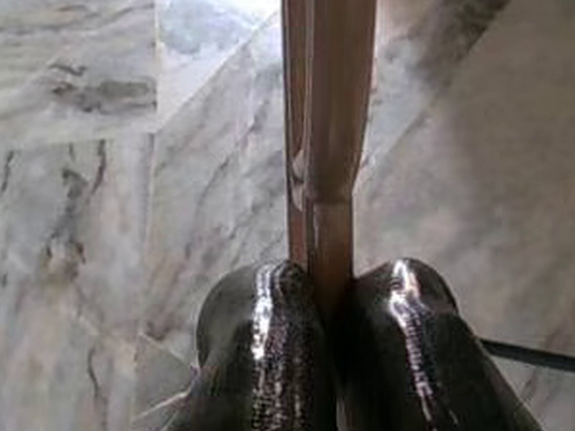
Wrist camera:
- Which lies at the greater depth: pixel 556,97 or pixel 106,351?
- pixel 556,97
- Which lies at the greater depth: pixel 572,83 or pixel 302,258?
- pixel 572,83
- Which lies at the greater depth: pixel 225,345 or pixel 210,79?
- pixel 210,79
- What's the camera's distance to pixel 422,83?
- 1.14 metres
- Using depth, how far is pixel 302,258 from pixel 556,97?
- 1.08 metres
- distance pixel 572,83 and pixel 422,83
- 0.20 metres
